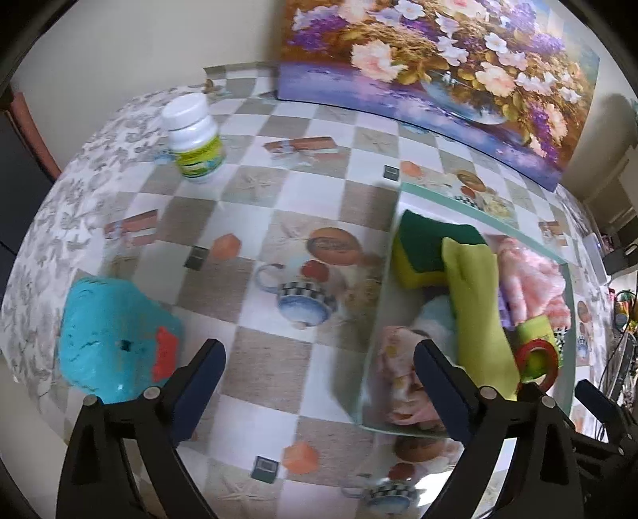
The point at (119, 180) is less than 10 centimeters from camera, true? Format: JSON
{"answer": false}
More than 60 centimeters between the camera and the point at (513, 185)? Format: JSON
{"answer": false}
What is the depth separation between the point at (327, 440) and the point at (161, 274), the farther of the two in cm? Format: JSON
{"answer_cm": 5}
